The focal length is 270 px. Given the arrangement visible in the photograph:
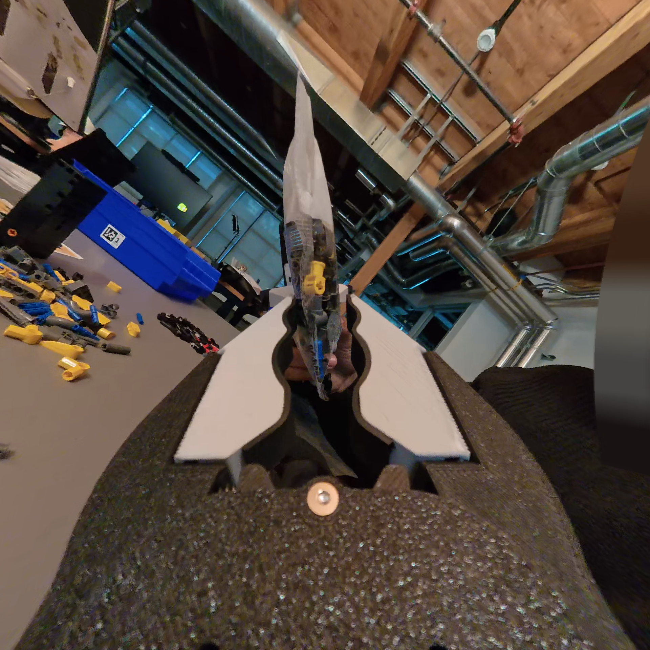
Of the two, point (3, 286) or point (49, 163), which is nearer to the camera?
point (3, 286)

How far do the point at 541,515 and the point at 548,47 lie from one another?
3.12 meters

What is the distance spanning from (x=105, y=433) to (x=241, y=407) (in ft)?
0.49

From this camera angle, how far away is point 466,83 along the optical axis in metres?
2.45

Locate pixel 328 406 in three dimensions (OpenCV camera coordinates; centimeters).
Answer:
(0.5, 11.4, 38.0)

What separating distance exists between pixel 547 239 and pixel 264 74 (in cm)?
401.9

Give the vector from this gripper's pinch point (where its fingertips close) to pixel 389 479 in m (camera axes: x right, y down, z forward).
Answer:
(0.014, 0.047, -0.094)

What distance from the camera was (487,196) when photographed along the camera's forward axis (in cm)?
324.4

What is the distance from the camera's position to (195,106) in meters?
4.86

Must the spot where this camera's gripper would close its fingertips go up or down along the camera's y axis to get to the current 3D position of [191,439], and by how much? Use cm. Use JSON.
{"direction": "down", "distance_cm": 4.2}

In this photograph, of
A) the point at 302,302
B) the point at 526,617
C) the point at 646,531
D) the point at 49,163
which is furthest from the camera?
the point at 49,163

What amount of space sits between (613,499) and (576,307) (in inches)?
143.41

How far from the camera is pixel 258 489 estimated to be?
56 millimetres

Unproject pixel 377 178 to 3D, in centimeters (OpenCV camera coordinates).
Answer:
(56.5, -157.1, 292.7)

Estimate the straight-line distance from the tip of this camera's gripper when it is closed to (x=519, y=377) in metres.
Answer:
0.32

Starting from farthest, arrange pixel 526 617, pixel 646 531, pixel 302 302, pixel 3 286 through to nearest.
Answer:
pixel 3 286, pixel 646 531, pixel 302 302, pixel 526 617

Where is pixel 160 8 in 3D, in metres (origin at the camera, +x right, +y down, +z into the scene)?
(-2.315, -4.442, 3.833)

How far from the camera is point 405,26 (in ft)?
7.00

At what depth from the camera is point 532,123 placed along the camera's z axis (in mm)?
1996

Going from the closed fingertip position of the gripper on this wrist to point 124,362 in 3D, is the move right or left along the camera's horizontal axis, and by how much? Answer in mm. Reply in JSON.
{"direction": "left", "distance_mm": 179}

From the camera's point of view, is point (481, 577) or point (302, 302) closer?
point (481, 577)

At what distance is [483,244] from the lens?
260.2cm

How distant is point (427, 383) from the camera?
82 millimetres

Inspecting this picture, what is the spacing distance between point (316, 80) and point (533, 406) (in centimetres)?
323.1

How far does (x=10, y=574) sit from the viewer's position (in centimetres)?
9.0

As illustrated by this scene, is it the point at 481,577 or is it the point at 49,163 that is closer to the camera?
the point at 481,577

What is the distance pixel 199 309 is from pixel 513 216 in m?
3.50
